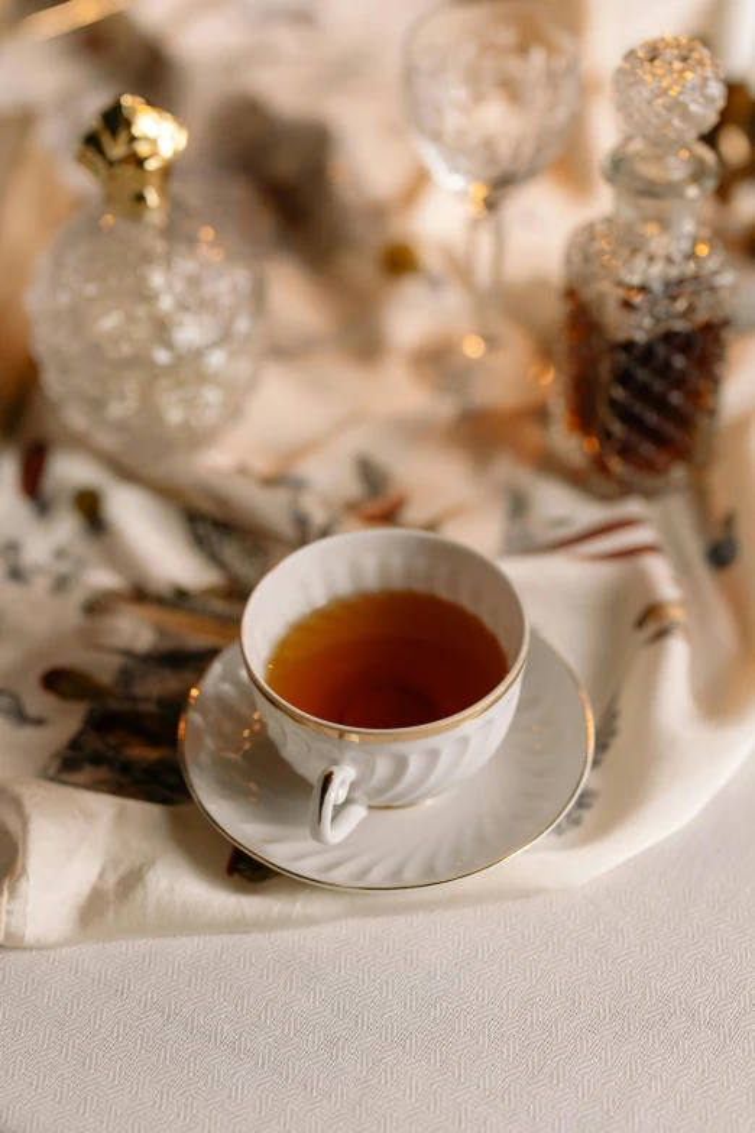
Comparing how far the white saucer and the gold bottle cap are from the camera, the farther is the gold bottle cap.
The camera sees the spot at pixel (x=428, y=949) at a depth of 0.643 meters.
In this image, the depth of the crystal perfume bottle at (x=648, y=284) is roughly 0.773 meters.
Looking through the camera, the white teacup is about 0.623 meters away.
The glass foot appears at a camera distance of 0.896 meters.
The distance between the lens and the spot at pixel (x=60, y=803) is 0.669 meters.
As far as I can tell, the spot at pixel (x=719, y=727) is 0.706 meters from the camera.
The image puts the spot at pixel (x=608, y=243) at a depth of 0.781 meters.
